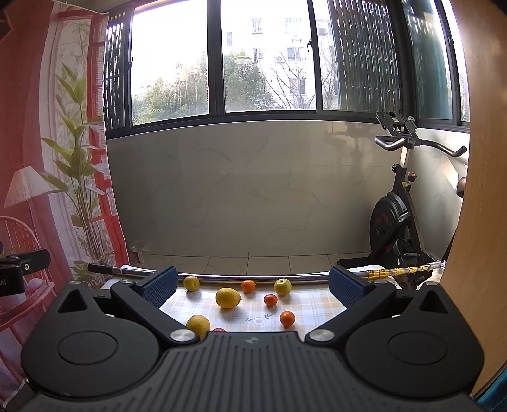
Q1. Determine whether the exercise bike at pixel <396, 222> or the checked tablecloth at pixel <311, 304> is closer to the camera.
A. the checked tablecloth B. the exercise bike
A1. A. the checked tablecloth

Q2. Quick one: is the big lemon at pixel <228, 298> under 30mm wide?
A. No B. Yes
A2. A. No

Q3. the big lemon at pixel <228, 298> or the metal rod at pixel <247, 279> nearer to camera
A. the metal rod B. the big lemon
A3. B. the big lemon

Q4. Distance, the metal rod at pixel <247, 279> to the exercise bike at pixel <396, 222>?
A. 1357mm B. 1998mm C. 627mm D. 922mm
A4. D. 922mm

